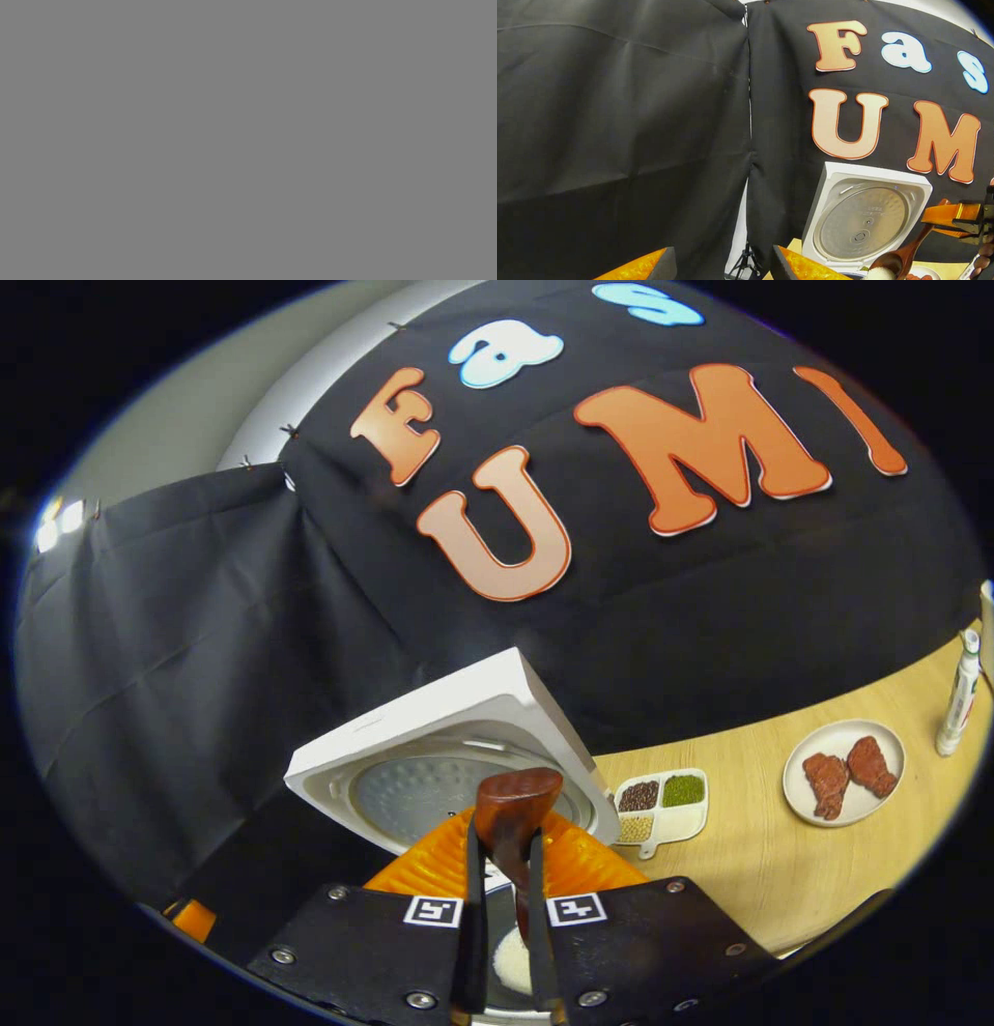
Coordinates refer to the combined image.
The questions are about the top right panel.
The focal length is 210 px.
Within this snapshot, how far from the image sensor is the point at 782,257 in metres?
0.119

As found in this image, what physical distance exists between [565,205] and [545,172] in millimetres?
89

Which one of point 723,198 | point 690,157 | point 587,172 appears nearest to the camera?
point 587,172

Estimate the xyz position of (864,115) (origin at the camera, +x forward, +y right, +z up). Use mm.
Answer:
(770, 502, 132)

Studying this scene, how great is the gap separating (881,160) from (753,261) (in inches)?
39.68

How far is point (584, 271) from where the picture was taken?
0.293 m

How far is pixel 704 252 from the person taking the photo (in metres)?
0.890

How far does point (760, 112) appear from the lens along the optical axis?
1053mm

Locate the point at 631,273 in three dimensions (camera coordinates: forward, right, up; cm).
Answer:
(8.3, -6.5, -8.6)

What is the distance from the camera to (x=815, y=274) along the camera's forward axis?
0.305 ft

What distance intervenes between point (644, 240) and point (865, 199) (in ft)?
1.952

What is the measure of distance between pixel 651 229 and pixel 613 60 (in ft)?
1.782

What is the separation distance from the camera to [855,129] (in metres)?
0.800

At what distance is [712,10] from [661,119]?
68.7 cm

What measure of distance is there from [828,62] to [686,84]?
653 millimetres

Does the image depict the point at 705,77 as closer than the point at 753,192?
Yes

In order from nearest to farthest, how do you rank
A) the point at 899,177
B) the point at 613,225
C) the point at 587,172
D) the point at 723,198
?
the point at 899,177 → the point at 587,172 → the point at 613,225 → the point at 723,198

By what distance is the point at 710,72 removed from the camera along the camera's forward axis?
761mm

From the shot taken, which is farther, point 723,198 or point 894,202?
point 723,198

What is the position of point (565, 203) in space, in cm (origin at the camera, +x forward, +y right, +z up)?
(27.8, -35.4, -13.0)

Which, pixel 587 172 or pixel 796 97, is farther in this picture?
pixel 796 97

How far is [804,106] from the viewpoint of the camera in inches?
37.83

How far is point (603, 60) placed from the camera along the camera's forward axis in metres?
0.358
